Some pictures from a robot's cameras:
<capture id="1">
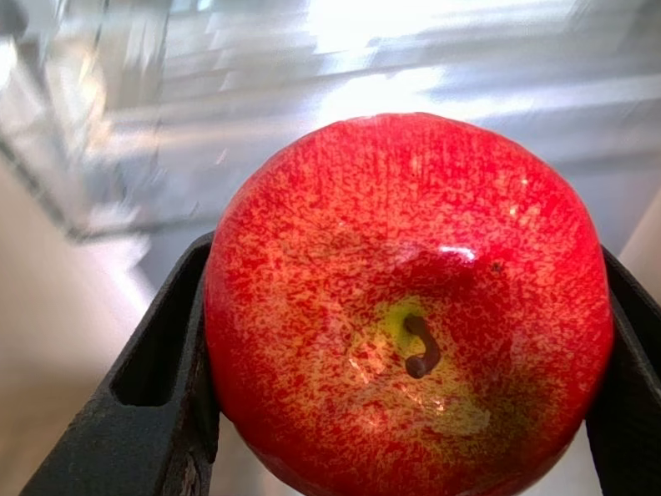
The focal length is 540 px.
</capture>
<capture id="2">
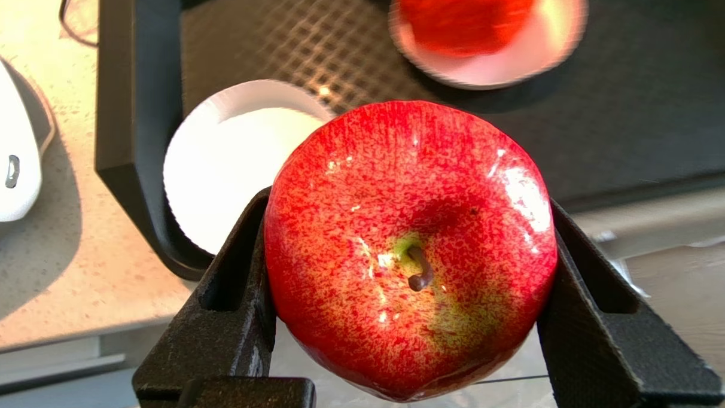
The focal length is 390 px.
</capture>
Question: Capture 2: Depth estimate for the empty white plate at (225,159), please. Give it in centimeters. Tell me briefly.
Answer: It's 22.9 cm away.

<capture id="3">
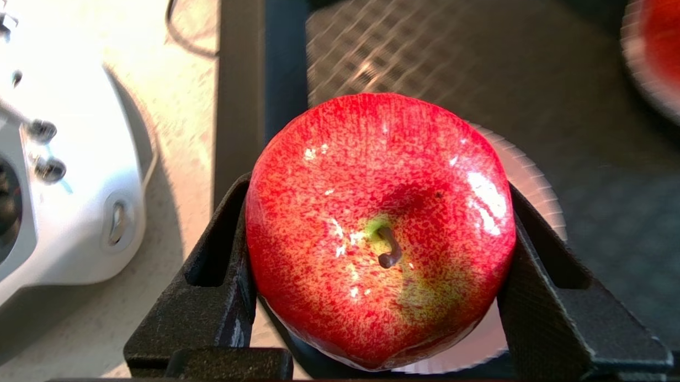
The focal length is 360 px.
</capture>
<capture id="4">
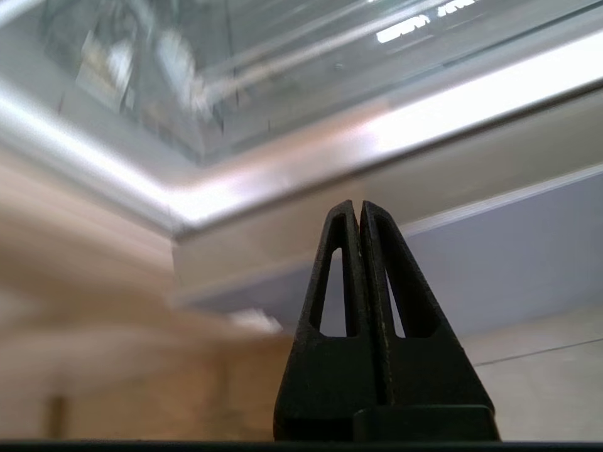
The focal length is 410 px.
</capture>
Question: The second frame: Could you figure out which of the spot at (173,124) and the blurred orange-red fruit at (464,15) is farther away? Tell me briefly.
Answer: The spot at (173,124) sits farther back.

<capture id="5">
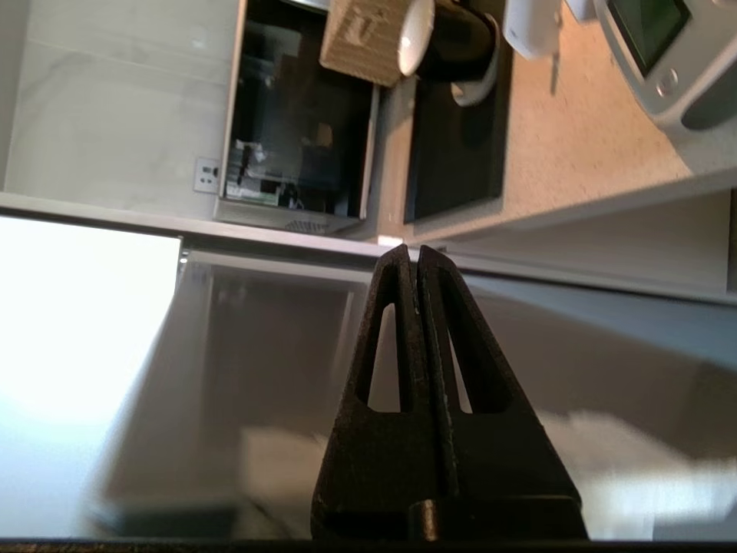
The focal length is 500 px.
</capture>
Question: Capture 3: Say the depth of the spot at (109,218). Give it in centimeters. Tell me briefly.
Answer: The camera is 16.8 cm from the spot at (109,218).

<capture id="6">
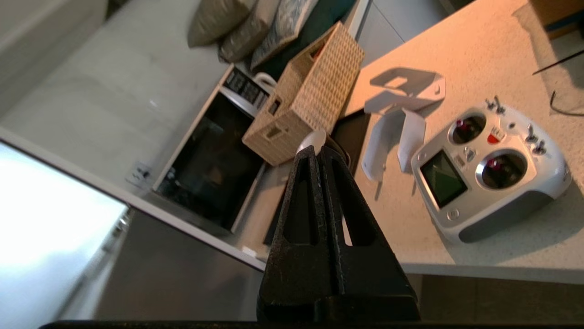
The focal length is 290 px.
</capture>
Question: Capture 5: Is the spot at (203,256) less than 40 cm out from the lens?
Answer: No

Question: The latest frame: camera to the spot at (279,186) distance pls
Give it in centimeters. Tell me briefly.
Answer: About 95.3 cm from the camera.

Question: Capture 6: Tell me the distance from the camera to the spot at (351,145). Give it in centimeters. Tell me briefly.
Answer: Its depth is about 73.6 cm.

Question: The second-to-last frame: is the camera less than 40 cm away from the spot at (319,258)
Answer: No

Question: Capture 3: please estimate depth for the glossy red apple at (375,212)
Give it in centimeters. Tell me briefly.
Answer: Looks like 8.0 cm.

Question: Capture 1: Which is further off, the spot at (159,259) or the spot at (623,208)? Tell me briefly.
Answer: I think the spot at (623,208).

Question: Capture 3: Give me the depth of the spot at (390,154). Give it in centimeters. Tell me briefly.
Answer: Roughly 7.9 cm from the viewpoint.

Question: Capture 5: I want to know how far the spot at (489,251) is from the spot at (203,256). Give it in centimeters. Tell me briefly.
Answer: ~43.6 cm

